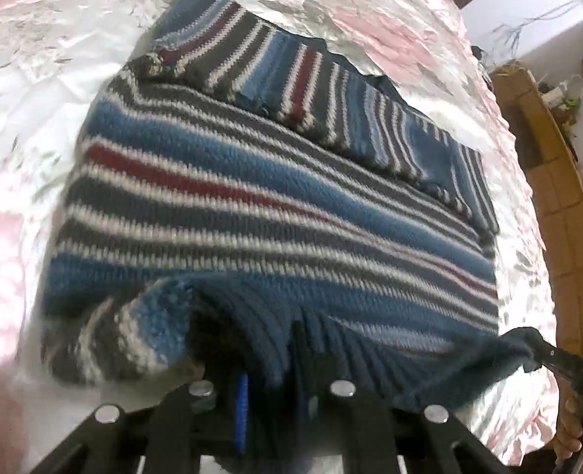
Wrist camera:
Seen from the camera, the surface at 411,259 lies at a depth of 29.5 centimetres.
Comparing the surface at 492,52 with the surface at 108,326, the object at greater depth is the surface at 492,52.
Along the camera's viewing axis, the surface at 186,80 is 20.3 centimetres out.
